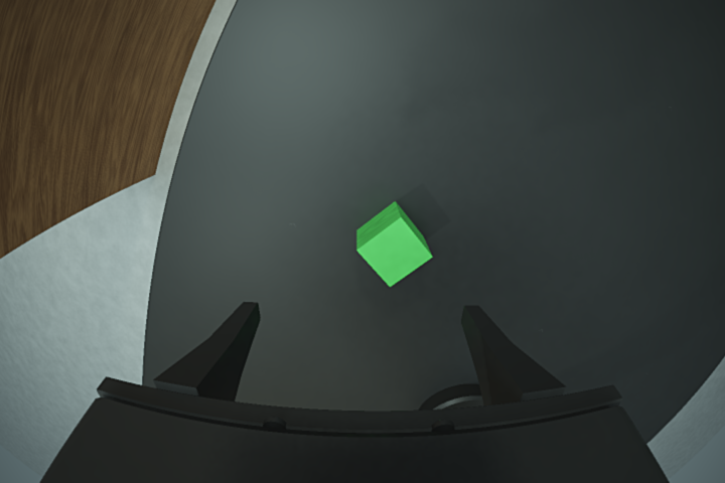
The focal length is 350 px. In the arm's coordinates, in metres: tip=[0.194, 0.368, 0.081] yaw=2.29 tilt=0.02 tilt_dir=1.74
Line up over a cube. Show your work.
Cube: pixel (392, 245)
Going straight down, the gripper lands at: (359, 203)
Offset right in the picture ~ 0.020 m
Offset up in the picture ~ -0.016 m
Picture right, in the arm's axes = (cos(yaw), sin(yaw)) = (cos(2.29), sin(2.29)) = (-0.659, 0.752)
Picture up, in the arm's axes = (-sin(yaw), cos(yaw)) = (-0.752, -0.659)
Move = offset right * picture right + offset up * picture up = 0.020 * (-0.659, 0.752) + (-0.016) * (-0.752, -0.659) = (-0.001, 0.026) m
New position = tip + move = (0.194, 0.368) + (-0.001, 0.026) = (0.193, 0.394) m
Length of the move = sqrt((-0.001)**2 + 0.026**2) = 0.026 m
Lined up before the move (within 0.02 m)? 0.026 >= 0.02, so no
